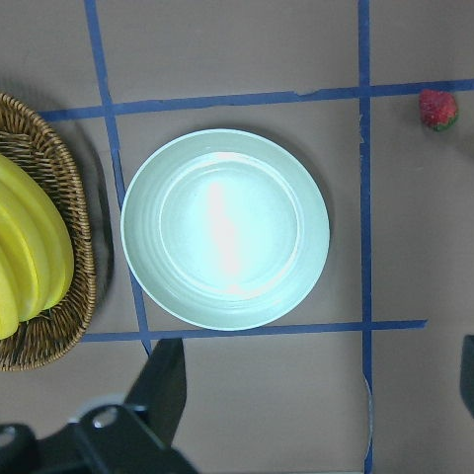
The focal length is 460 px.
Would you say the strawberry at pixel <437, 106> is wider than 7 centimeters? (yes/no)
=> No.
